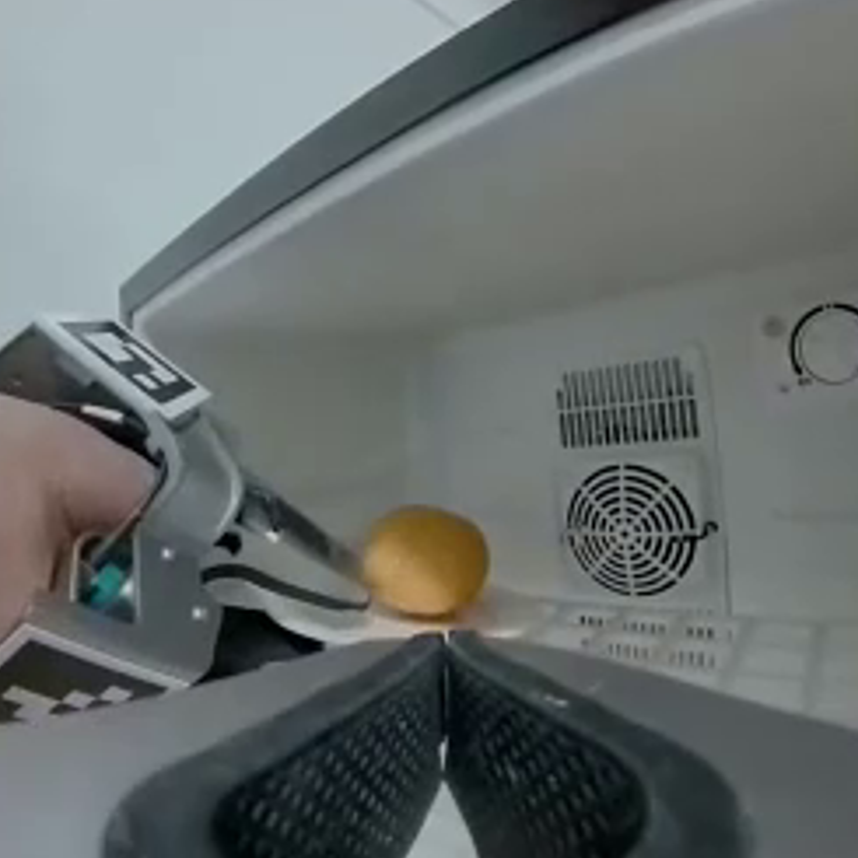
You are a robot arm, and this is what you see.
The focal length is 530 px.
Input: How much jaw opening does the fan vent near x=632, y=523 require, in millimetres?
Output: 79 millimetres.
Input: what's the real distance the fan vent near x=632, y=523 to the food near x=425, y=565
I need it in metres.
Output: 0.120 metres.
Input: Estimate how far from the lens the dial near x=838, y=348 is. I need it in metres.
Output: 0.224 metres.
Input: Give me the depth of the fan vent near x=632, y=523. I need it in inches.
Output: 11.2 inches.
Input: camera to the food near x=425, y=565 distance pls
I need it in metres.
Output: 0.248 metres.
